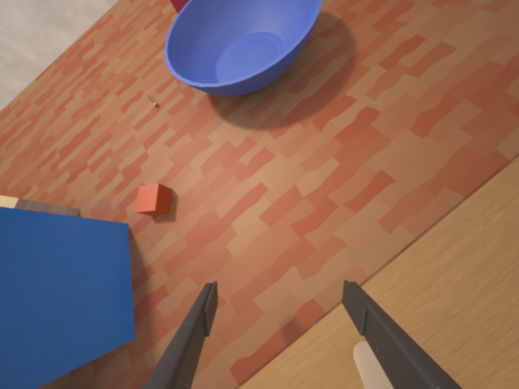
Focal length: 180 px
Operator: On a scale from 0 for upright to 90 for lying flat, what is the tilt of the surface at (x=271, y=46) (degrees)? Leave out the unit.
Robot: 90
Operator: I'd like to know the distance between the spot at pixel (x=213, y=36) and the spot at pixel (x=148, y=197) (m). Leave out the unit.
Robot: 0.175
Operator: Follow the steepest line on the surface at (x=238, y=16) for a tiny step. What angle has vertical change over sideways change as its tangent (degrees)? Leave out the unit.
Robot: 45
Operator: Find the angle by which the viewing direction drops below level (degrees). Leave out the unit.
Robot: 67
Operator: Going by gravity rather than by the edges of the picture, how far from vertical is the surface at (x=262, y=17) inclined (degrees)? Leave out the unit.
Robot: 48
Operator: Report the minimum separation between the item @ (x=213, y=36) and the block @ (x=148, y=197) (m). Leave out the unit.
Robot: 0.082
